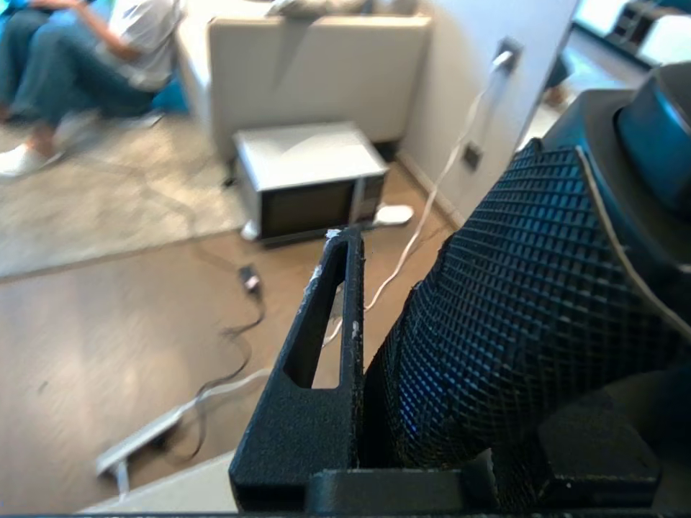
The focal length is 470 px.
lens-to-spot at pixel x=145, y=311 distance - 1.57 m
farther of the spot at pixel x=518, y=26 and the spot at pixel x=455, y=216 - the spot at pixel x=455, y=216
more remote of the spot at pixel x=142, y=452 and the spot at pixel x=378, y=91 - the spot at pixel x=378, y=91
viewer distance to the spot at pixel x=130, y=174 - 2.04 m
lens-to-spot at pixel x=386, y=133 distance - 2.20 m
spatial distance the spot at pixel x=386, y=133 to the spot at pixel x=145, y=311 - 1.31 m
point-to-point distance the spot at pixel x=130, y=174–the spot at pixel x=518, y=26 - 1.62 m
